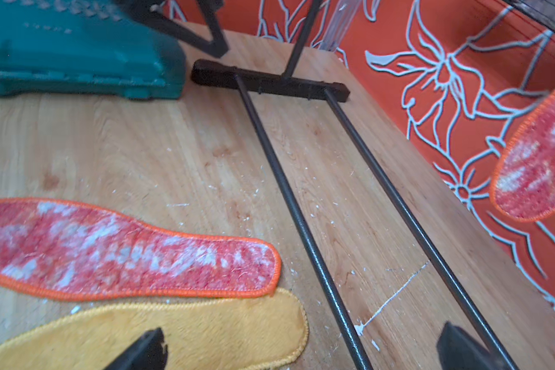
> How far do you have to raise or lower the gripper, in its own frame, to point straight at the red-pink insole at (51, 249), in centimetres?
5.4 cm down
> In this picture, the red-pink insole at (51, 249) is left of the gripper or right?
left
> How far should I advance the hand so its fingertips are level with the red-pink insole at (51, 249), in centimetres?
10.9 cm
